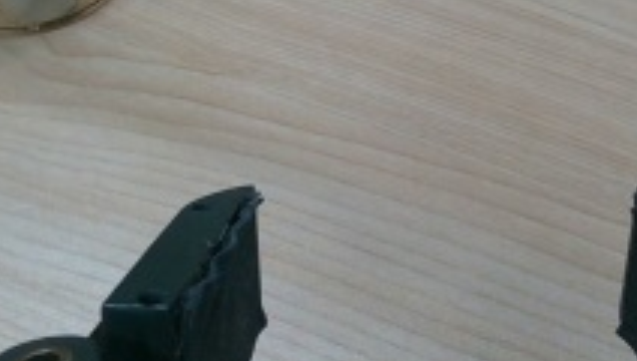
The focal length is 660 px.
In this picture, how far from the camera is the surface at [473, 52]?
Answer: 0.224 m.
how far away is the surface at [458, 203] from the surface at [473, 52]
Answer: 0.065 m.
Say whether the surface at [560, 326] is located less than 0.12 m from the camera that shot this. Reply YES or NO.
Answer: NO.
